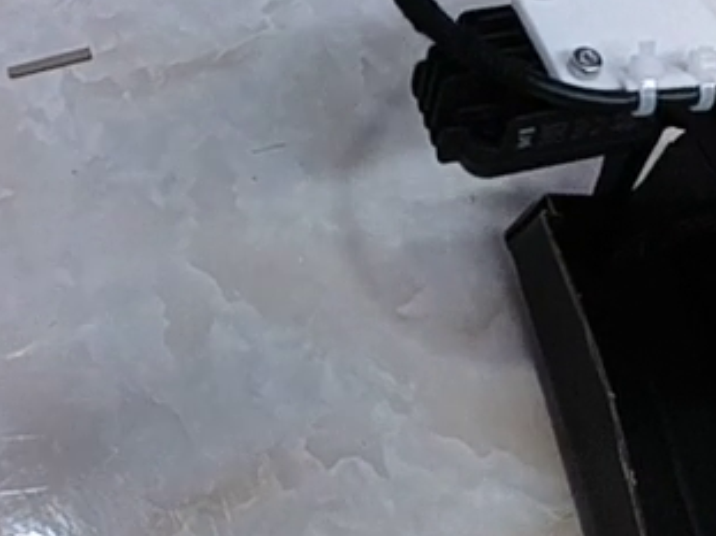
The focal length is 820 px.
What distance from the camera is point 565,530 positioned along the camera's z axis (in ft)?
0.758

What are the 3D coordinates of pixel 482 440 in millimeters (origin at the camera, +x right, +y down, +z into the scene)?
(37, 52, 239)

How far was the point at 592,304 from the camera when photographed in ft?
0.781

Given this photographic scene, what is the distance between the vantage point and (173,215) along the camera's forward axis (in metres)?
0.249

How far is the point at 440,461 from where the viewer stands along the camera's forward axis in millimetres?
232

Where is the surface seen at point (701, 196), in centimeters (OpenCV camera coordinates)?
(9.4, -1.9, 21.0)

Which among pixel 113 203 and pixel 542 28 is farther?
pixel 113 203

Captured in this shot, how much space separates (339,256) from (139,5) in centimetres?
12.4

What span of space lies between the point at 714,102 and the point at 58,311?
181 millimetres

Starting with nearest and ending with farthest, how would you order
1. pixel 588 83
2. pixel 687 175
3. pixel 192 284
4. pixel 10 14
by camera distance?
pixel 588 83 < pixel 687 175 < pixel 192 284 < pixel 10 14

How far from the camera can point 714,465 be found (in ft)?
0.778

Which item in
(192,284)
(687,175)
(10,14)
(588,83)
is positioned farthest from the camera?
(10,14)

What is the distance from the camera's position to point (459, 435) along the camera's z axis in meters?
0.238

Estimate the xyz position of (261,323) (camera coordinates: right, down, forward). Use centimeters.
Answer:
(-2.9, 1.6, 23.9)

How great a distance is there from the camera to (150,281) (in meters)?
0.236

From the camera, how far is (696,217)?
0.219 m

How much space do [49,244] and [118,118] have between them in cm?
5.2

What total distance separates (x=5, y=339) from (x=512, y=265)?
6.43 inches

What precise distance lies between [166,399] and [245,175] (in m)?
0.080

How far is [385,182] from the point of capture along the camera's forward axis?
0.902ft

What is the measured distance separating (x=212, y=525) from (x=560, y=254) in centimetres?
12.8

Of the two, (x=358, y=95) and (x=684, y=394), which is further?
(x=358, y=95)

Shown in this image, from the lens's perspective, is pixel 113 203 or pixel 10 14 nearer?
pixel 113 203
